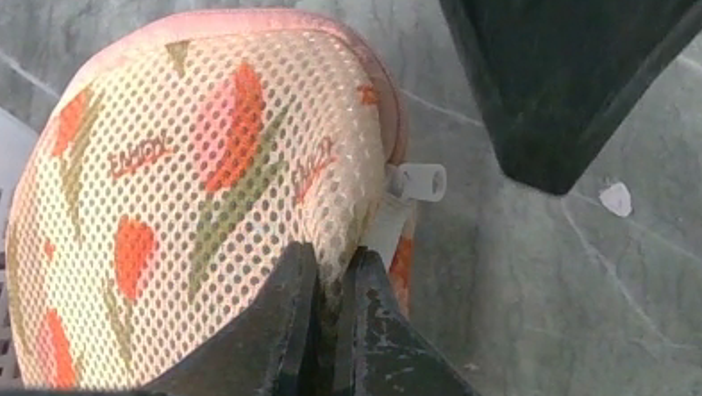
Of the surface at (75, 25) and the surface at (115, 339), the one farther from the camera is the surface at (75, 25).
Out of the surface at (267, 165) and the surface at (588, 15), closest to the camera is the surface at (588, 15).
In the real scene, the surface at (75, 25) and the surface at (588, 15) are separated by 11 inches, point to point.
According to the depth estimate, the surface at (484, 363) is 10 inches from the camera.
